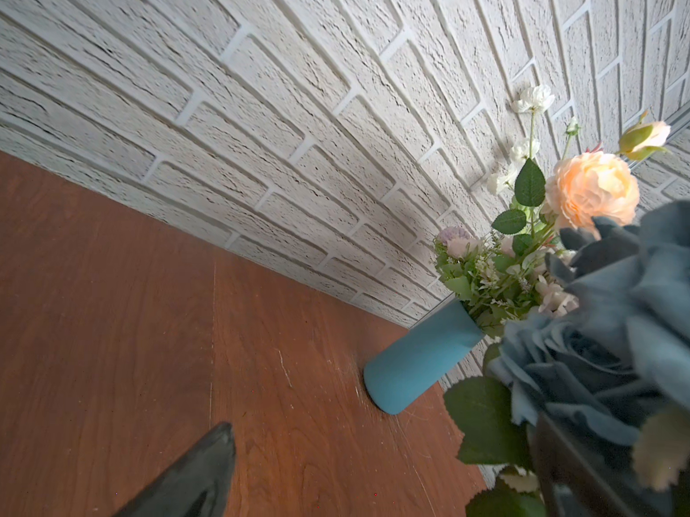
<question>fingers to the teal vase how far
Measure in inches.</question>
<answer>About 16.1 in.</answer>
